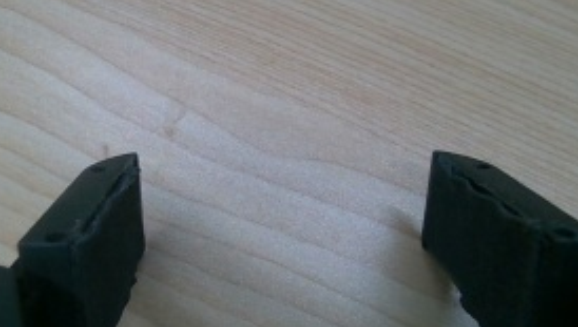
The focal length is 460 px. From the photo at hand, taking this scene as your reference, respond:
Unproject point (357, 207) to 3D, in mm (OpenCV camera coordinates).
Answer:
(17, 11, 118)

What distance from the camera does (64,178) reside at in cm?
11.3

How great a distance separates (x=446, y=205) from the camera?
9.0cm

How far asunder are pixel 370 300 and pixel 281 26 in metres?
0.086

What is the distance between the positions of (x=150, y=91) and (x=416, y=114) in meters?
0.076

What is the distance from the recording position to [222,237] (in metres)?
0.110

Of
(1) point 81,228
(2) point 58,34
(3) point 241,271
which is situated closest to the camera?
(1) point 81,228

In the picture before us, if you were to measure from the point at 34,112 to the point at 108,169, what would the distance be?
5.6 centimetres

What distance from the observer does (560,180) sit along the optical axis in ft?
0.417

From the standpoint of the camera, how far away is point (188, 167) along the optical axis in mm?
118

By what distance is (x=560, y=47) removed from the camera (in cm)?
14.9

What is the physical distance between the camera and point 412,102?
13.5 centimetres

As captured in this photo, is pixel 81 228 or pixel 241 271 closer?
pixel 81 228

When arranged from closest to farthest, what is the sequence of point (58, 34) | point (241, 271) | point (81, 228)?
point (81, 228) < point (241, 271) < point (58, 34)

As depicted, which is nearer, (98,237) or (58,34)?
(98,237)

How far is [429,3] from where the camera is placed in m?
0.154

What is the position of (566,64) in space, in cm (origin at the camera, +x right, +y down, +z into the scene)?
(8.4, -3.0, 14.7)

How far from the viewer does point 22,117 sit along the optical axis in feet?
0.394

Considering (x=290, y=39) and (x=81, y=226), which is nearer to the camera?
(x=81, y=226)

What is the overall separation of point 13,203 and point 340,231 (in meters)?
0.082

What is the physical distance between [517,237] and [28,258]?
0.070m

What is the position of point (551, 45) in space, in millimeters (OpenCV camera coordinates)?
(81, -37, 150)

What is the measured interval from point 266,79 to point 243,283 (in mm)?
60
